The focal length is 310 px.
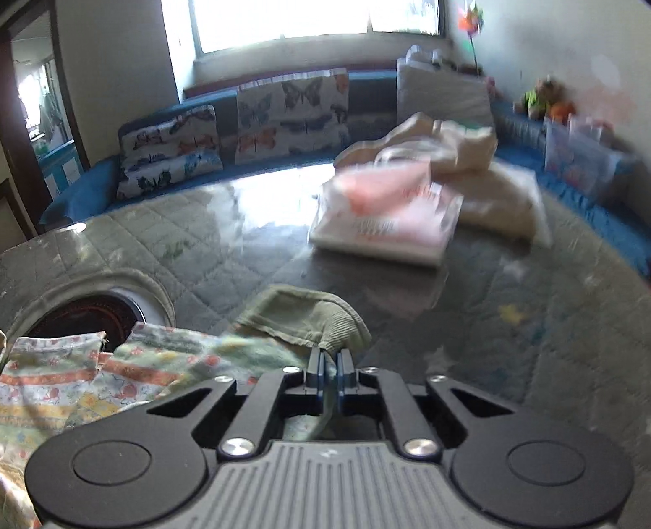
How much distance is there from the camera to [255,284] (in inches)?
10.19

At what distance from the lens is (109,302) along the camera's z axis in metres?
0.26

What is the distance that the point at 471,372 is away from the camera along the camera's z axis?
17.1 centimetres

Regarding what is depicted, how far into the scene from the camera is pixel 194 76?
6.230 feet

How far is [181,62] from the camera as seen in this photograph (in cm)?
158.2

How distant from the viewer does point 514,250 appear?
0.856 feet

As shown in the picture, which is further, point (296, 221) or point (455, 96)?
point (455, 96)

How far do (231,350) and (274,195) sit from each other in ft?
0.91

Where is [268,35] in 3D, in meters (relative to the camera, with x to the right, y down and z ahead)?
(-0.456, -1.847, 1.969)

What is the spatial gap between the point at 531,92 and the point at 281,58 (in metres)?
1.75

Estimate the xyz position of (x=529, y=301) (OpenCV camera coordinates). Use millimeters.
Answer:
(163, 28, 210)

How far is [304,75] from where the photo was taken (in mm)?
1441

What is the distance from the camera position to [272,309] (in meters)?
0.18

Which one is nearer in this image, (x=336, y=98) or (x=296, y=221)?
(x=296, y=221)

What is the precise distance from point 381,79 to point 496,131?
73.9 cm

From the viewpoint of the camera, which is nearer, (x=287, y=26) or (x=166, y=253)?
(x=166, y=253)

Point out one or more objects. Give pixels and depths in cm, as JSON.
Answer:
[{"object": "blue sofa", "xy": [86, 192], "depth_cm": 117.2}]

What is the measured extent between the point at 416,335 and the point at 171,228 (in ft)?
1.04
